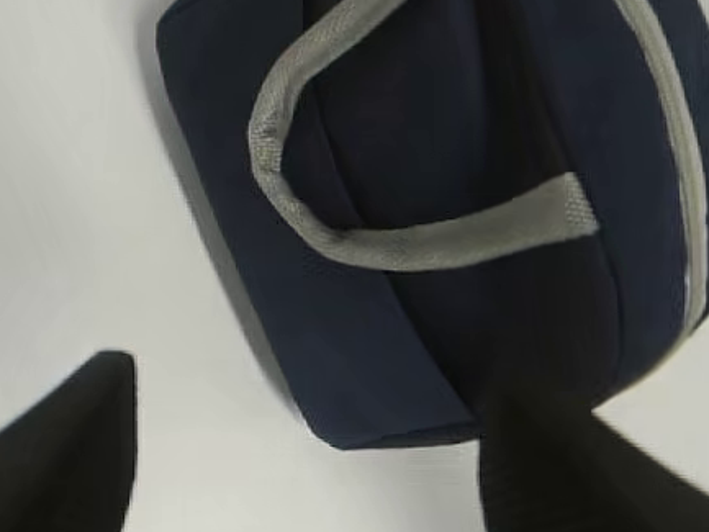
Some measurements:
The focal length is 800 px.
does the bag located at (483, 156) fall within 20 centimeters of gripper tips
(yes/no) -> Yes
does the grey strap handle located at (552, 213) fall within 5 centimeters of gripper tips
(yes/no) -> No
